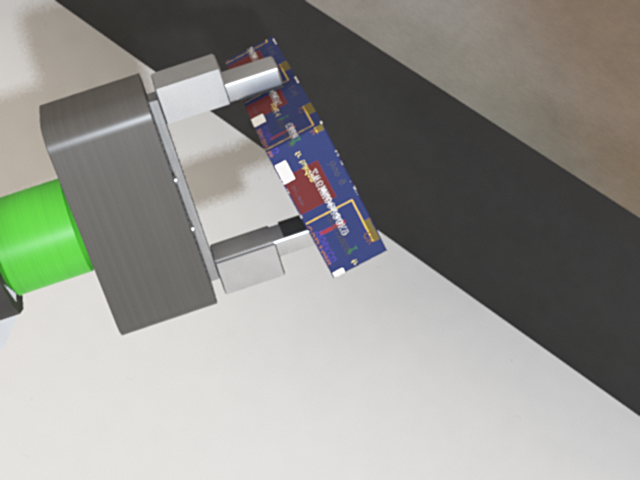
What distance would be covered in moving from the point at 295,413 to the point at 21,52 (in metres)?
0.451

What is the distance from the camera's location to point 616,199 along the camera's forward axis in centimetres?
204.9

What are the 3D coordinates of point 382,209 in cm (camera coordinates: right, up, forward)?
(5.2, 2.5, 112.8)

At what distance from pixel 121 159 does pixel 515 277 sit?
0.381 meters

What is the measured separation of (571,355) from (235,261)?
0.350 meters

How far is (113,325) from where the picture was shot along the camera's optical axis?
1125mm

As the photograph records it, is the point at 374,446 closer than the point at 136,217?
No

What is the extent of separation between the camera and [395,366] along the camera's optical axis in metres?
1.098

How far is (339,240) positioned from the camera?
77.8cm

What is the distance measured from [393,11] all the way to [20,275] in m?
1.526

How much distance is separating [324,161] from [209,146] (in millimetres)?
471

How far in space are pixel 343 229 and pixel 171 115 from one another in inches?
4.83

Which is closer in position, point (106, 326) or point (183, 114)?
point (183, 114)

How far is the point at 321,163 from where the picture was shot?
75.5 centimetres

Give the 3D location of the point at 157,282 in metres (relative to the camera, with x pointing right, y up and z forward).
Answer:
(-0.099, -0.026, 0.825)

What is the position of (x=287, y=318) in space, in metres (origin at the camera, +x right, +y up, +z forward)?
(-0.027, -0.065, 1.123)

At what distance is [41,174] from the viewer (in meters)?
1.203

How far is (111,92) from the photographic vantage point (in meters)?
0.797

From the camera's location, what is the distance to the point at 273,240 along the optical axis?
2.790 feet

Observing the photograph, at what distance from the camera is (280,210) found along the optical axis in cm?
117.6

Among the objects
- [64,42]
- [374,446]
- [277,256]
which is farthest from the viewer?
[64,42]

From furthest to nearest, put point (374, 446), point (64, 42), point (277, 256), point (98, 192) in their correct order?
point (64, 42) > point (374, 446) > point (277, 256) > point (98, 192)

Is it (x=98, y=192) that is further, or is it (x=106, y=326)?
(x=106, y=326)
